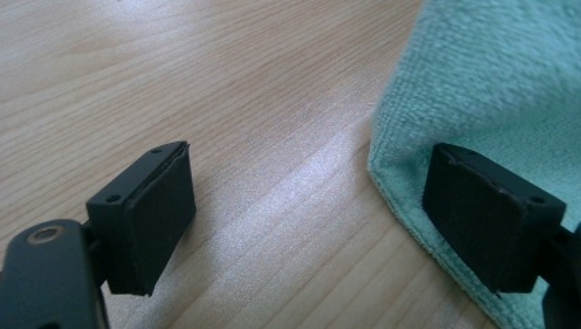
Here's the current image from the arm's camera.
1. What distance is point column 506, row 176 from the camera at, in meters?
0.068m
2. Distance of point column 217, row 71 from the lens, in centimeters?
12.7cm
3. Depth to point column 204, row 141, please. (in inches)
4.4in
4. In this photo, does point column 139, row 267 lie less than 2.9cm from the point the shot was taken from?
No
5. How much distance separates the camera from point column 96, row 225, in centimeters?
6.1cm
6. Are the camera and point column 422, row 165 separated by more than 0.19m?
No
